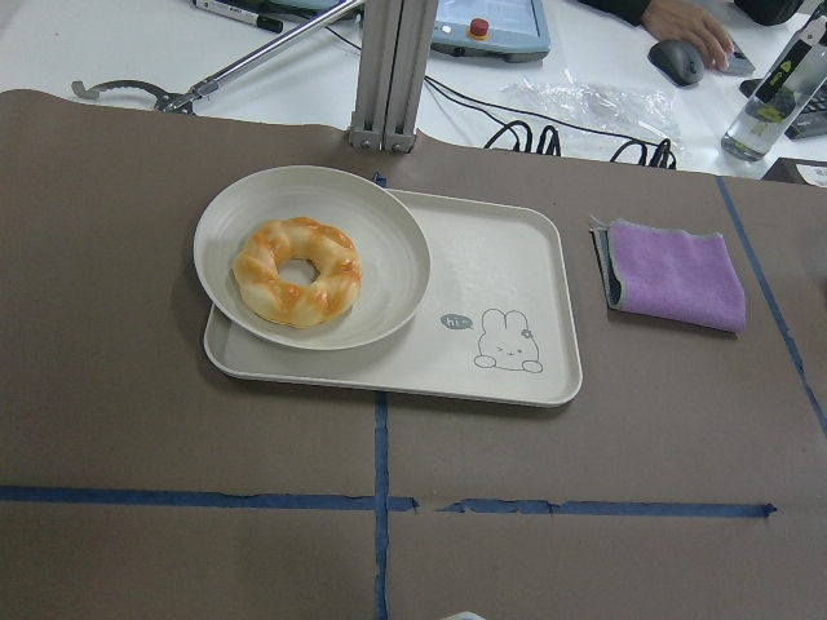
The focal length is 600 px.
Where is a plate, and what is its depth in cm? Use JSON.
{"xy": [340, 199], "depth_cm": 56.9}
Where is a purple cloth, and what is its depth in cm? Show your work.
Position in the image: (667, 274)
Endpoints: (602, 266), (741, 284)
Apparent size = √((741 - 602)² + (284 - 266)²) = 140 px
Real size ≈ 13.5 cm
Distance from the camera = focal length × real size / apparent size = 600 × 13.5 / 140 = 57.9 cm
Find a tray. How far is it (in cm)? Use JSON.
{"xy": [489, 336], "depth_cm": 52.4}
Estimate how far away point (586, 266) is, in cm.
59.4
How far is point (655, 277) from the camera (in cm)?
57.8
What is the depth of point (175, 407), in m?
0.441
